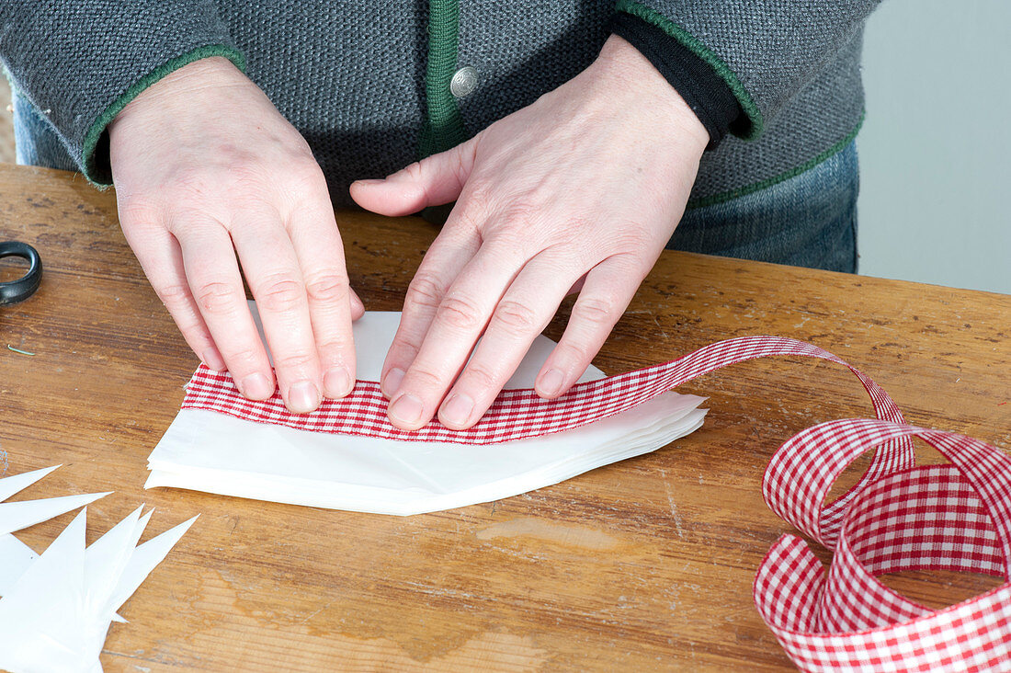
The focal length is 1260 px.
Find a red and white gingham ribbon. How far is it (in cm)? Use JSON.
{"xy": [512, 402], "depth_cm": 56.2}
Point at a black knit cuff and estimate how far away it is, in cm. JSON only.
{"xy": [684, 74], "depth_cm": 58.1}
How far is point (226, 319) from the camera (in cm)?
54.8
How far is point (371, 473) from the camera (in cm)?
52.3
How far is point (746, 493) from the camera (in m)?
0.518
